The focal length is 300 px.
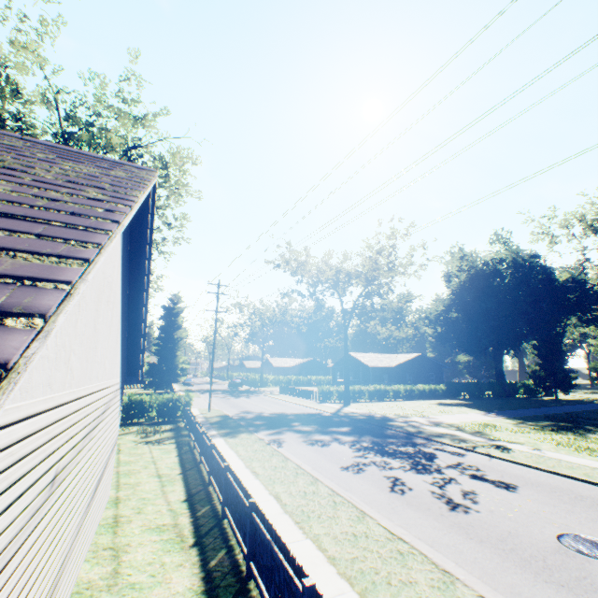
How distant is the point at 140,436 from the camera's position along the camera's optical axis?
1675 centimetres

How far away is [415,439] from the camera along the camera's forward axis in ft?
56.0

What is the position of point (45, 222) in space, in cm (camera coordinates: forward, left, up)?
(227, 193, 58)

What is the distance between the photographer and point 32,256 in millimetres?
1768

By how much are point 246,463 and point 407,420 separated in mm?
15257

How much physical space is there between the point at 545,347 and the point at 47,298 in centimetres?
6014

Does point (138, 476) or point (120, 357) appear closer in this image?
point (120, 357)

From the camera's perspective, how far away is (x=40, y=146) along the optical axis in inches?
207

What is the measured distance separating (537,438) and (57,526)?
22763 millimetres

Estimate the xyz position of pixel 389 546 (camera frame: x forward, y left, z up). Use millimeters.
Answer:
(6457, -1947, -5337)

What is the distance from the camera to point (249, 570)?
5523mm

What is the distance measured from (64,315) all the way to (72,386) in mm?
2905

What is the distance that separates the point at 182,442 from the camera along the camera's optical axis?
51.3 ft

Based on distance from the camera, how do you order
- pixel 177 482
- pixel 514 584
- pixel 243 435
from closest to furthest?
1. pixel 514 584
2. pixel 177 482
3. pixel 243 435

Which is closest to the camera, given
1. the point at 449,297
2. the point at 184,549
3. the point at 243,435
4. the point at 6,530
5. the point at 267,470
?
the point at 6,530

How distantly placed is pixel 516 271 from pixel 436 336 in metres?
15.8

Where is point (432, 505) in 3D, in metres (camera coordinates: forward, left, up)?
(8.71, -3.88, -6.00)

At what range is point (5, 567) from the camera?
2441 mm

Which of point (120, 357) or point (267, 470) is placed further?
point (267, 470)

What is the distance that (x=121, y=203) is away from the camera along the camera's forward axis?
3369 millimetres

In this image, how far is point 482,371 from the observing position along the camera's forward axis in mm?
74750

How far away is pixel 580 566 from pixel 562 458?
9.65 metres

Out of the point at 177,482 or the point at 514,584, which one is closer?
the point at 514,584
